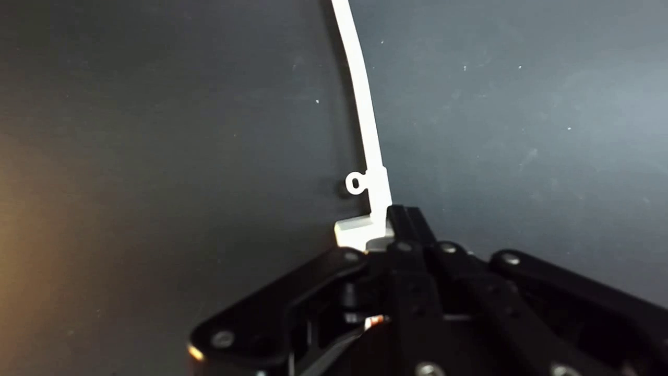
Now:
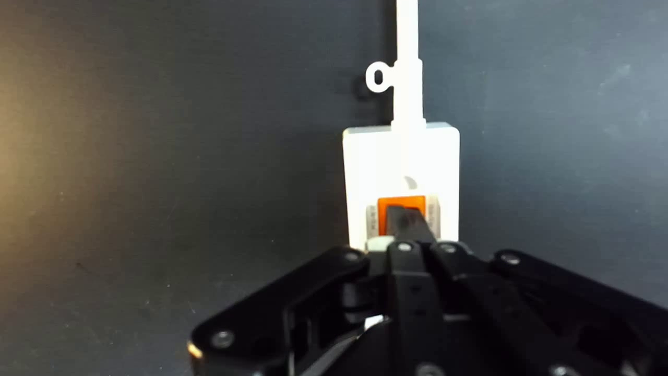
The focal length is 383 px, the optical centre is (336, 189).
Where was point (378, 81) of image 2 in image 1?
[355, 186]
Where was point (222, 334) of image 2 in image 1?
on the gripper
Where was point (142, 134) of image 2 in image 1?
[164, 249]
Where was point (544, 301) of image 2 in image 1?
on the gripper
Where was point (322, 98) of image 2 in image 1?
[313, 200]
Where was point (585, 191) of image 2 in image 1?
[527, 244]
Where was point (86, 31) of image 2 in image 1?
[114, 172]
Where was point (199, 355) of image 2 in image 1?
on the gripper
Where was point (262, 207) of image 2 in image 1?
hidden
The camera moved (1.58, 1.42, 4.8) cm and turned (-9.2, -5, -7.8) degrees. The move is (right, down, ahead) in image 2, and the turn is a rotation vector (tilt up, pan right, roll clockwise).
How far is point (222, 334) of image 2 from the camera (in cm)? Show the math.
Match in image 1: it moves with the camera, so can't triangulate
Estimated depth ≈ 8.6 cm
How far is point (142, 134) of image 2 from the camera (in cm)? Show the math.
Match in image 1: (164, 249)
Lens distortion: small
Without the rotation = (164, 249) rotated by (9.2, 5, 7.8) degrees = (202, 166)
Parallax in x = 202 - 142 = 60 px
Pixels from centre = 202 - 336 = -134 px
Depth = (focal length · move right - pixels from centre · move ahead) / parallax = (383 · 1.58 - (-134) · 4.8) / 60 = (605.14 - (-643.2)) / 60 = 1248.34 / 60 = 20.8 cm
